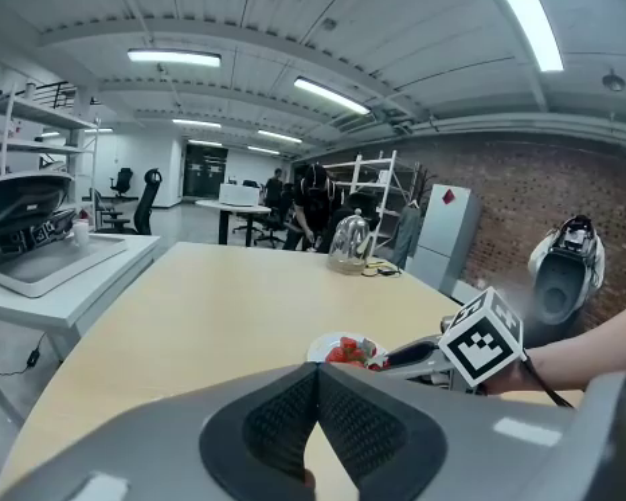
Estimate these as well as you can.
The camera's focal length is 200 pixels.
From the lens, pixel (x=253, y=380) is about 0.08 metres away.
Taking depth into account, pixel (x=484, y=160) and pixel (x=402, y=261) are 1.90 metres apart.
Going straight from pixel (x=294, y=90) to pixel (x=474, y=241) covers 3.78 metres.
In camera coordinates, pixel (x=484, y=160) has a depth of 2.24 metres.
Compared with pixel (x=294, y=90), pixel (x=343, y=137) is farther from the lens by 1.61 metres.
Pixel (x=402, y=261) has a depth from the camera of 2.87 metres.
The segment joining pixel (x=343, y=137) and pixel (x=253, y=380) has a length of 5.53 metres.
